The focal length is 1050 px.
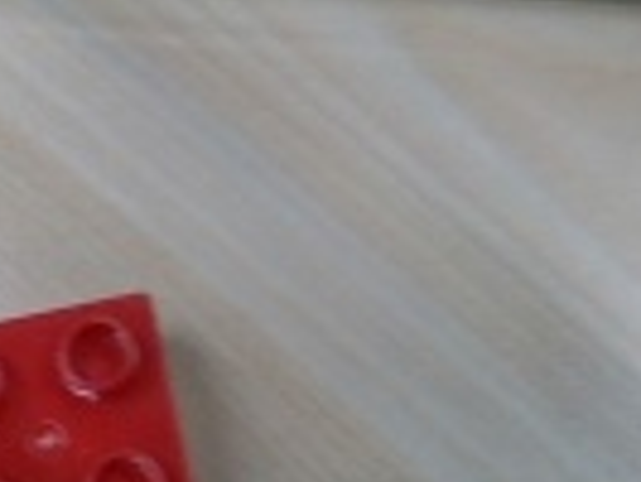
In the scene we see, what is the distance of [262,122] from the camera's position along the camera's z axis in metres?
0.161

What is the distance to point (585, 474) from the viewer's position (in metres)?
0.147

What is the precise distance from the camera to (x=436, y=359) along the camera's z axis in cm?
15.1

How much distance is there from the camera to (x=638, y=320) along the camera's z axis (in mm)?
156

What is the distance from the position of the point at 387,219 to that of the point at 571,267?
0.088 feet

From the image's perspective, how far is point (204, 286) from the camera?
150 millimetres

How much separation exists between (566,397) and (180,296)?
0.180 ft

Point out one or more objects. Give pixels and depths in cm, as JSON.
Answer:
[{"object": "red four-stud brick", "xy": [55, 441], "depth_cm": 12.0}]

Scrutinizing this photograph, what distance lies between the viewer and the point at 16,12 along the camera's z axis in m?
0.163

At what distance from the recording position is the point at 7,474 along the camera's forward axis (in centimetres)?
11.8

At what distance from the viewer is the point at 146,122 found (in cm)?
15.9

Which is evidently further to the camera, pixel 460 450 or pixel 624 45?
pixel 624 45

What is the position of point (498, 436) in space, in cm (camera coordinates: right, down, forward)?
(2.3, 2.7, 14.8)

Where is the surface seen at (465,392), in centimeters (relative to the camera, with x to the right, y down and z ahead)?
(1.9, 2.1, 14.9)

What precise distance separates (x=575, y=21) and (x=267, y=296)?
0.220 feet
